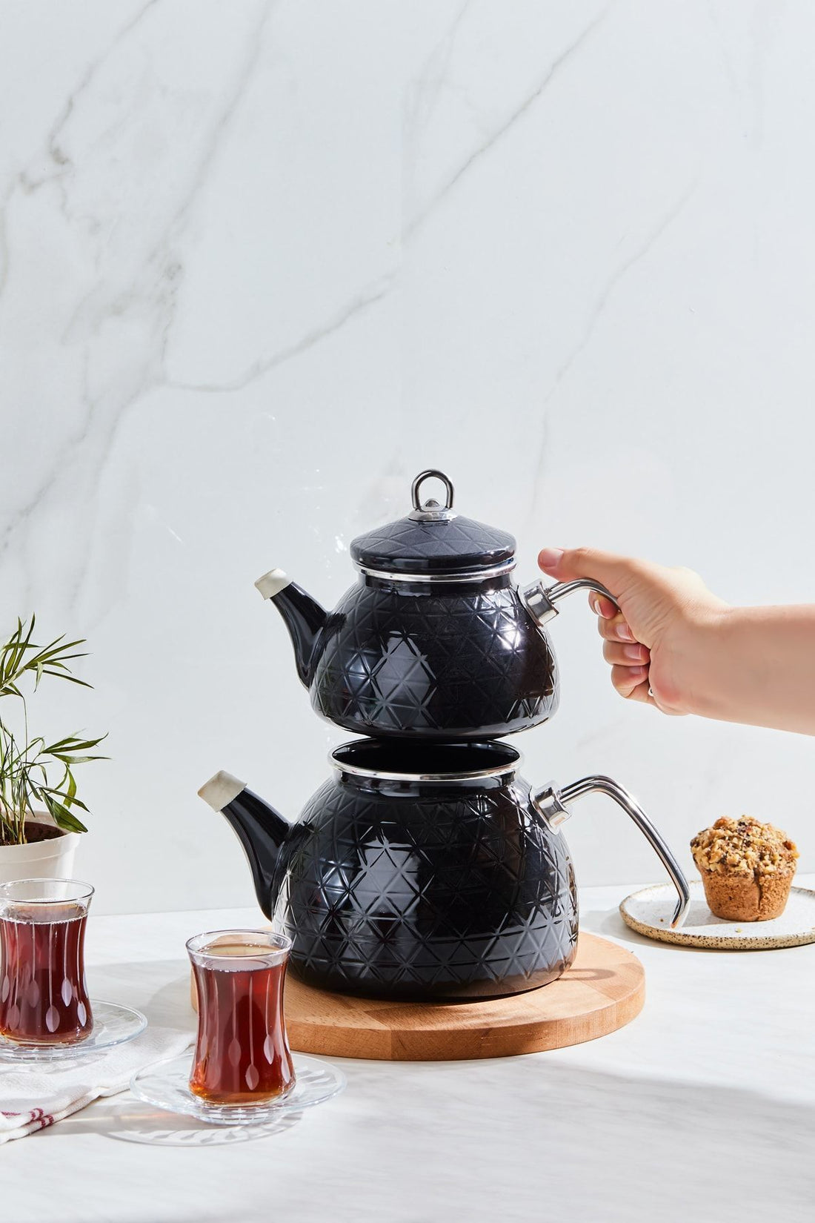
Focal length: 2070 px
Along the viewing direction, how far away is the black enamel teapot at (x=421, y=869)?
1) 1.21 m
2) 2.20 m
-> 1
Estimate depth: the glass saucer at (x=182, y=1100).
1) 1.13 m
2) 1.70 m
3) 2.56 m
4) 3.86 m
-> 1
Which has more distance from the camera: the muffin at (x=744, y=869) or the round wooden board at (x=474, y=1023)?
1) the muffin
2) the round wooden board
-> 1
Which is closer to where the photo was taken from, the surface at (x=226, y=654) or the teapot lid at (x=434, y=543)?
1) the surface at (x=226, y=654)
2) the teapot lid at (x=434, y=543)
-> 2
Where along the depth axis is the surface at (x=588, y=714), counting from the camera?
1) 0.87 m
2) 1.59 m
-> 2
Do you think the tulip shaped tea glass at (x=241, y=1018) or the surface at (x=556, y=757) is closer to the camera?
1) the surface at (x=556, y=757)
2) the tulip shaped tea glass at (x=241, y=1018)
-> 2
